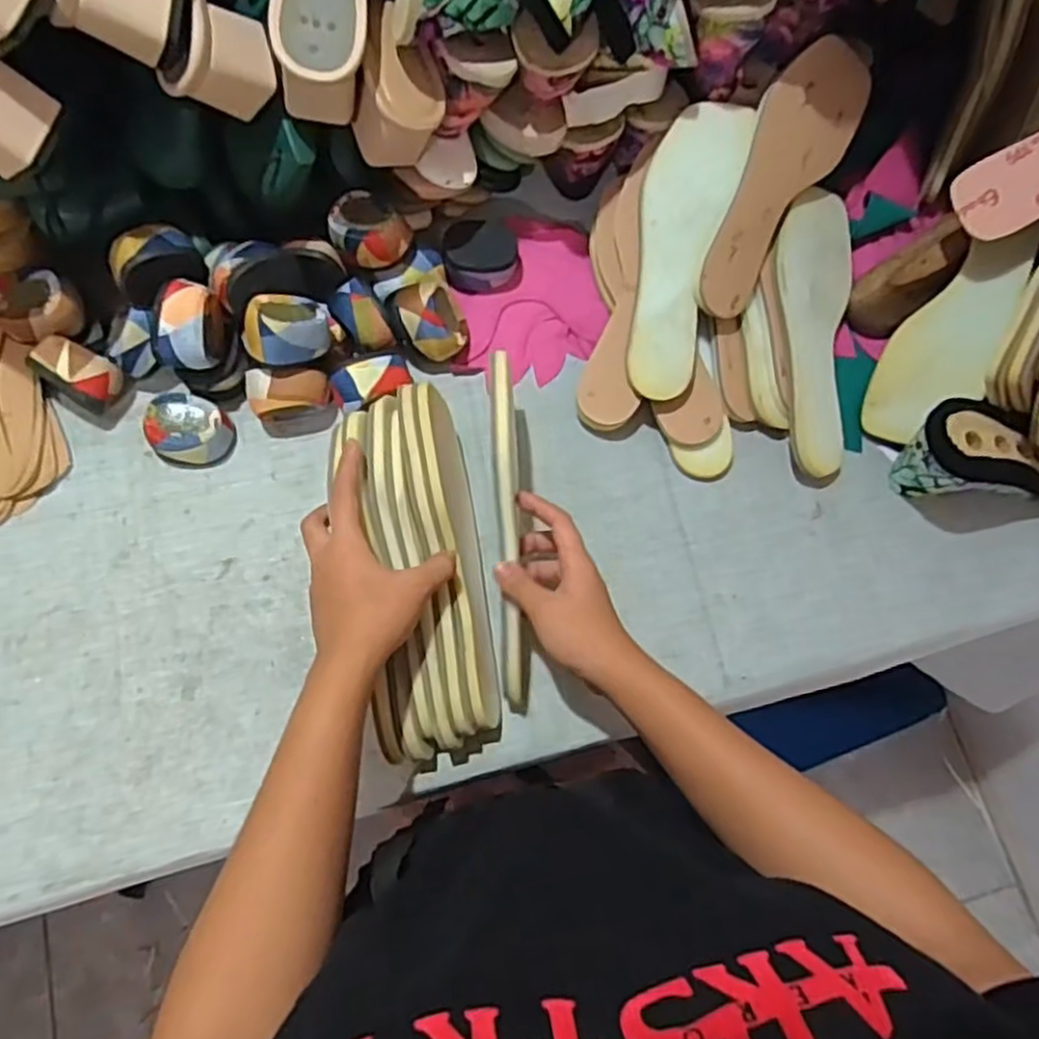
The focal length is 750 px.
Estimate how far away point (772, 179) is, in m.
0.590
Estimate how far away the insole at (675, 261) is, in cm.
59.2
